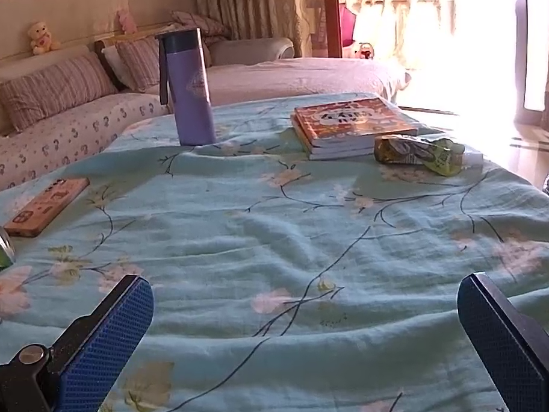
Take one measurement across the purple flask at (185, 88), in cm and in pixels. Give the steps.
Real size ≈ 7.7 cm
Edges: (159, 92), (208, 85)
Size in pixels = sqrt((208 - 159)^2 + (92 - 85)^2) = 49 px
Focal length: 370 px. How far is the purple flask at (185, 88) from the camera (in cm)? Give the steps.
Depth = focal length * real size / size in pixels = 370 * 7.7 / 49 = 58.1 cm
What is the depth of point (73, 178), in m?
0.52
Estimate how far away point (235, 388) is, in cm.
19.6
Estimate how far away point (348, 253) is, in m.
0.32
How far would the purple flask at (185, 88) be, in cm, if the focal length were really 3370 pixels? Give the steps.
Depth = focal length * real size / size in pixels = 3370 * 7.7 / 49 = 529.6 cm
